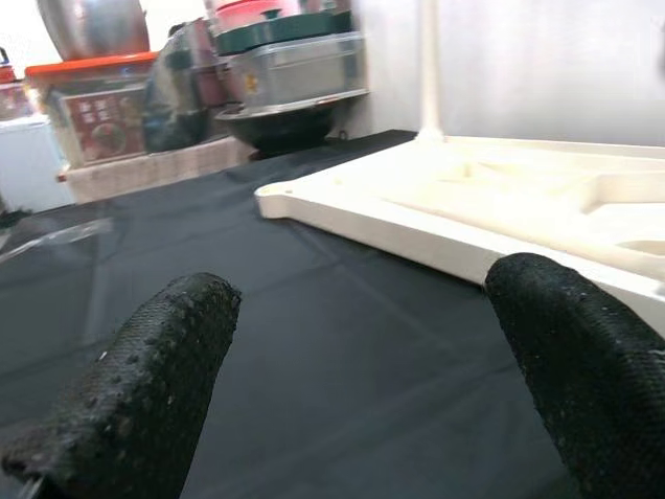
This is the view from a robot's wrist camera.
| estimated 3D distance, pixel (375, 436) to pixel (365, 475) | 0.024 m |
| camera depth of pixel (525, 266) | 0.090 m |
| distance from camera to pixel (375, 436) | 0.232 m |
